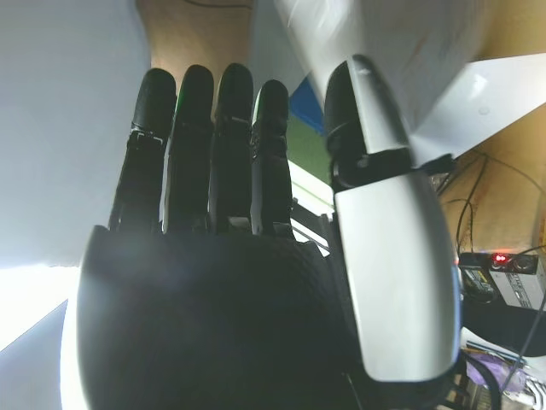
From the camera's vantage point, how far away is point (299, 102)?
1.247ft

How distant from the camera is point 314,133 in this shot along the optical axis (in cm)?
37.5

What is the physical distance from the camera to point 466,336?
0.944 metres

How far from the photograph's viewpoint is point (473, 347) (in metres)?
0.972

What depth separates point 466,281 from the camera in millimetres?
821
